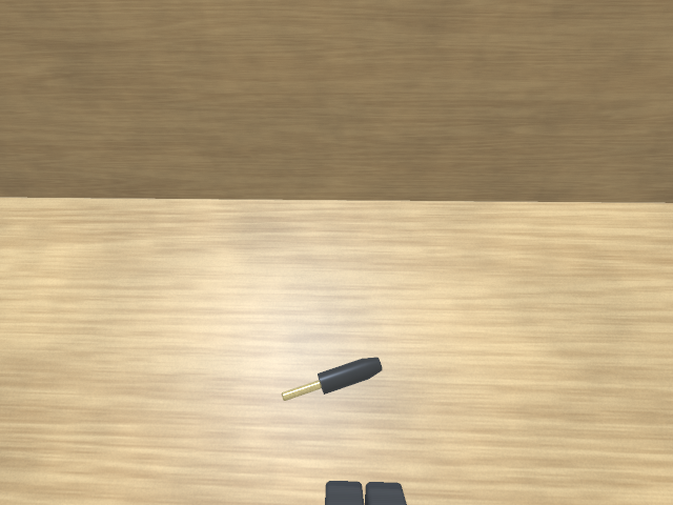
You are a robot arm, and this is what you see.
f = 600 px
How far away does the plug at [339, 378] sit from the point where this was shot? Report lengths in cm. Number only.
26.5

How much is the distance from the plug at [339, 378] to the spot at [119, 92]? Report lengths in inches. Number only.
17.9

